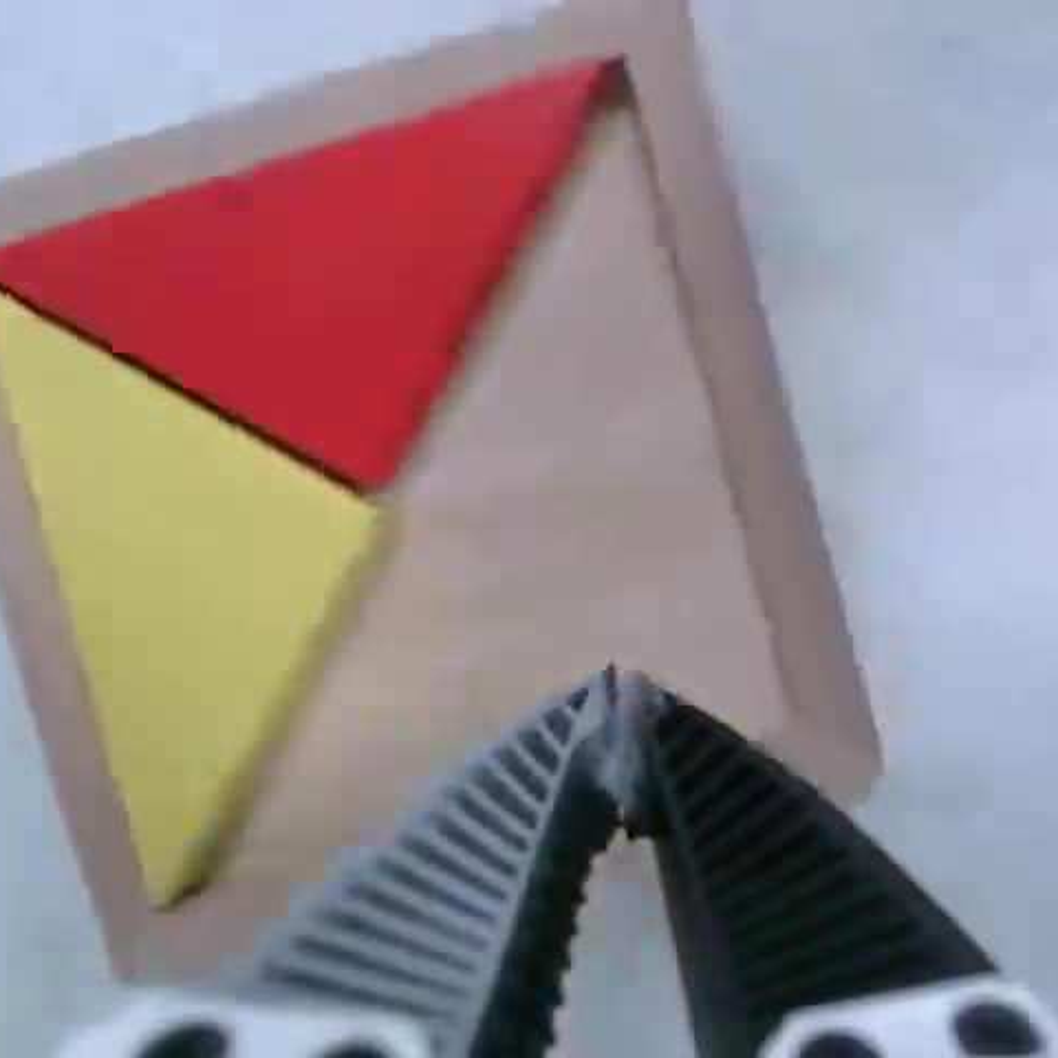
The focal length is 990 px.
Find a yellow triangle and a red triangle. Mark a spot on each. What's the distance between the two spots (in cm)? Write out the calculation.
Yellow triangle: pixel (203, 552), depth ≈ 15.4 cm
Red triangle: pixel (307, 287), depth ≈ 15.1 cm
Offset across the image ≈ 4.3 cm
Depth offset = 15.4 - 15.1 = 0.3 cm
Distance = sqrt(offset across the image^2 + depth offset^2) = sqrt(4.3^2 + 0.3^2) = 4.3 cm
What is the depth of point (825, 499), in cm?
14.8
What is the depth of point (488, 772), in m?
0.105
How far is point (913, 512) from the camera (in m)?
0.148
